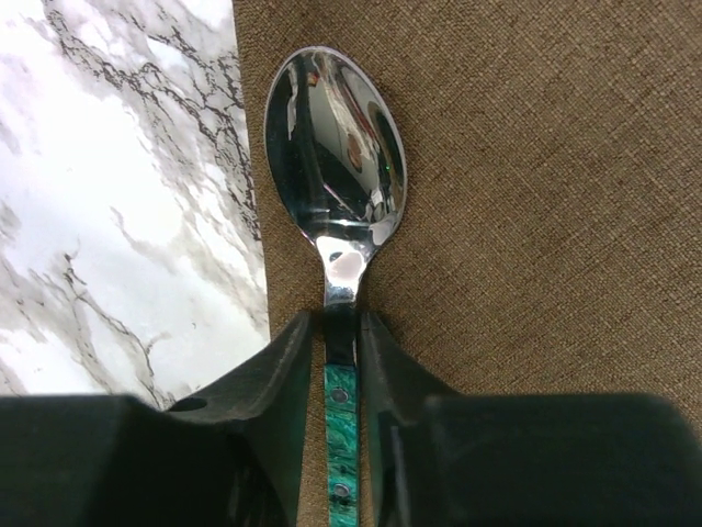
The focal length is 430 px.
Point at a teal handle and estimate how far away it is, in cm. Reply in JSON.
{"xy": [340, 378], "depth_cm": 14.8}
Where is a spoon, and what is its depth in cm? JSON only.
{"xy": [335, 153], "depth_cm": 12.1}
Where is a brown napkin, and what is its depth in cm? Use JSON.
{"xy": [538, 271], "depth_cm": 12.8}
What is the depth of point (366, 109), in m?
0.116
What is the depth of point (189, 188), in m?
0.157
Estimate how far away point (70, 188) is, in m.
0.174
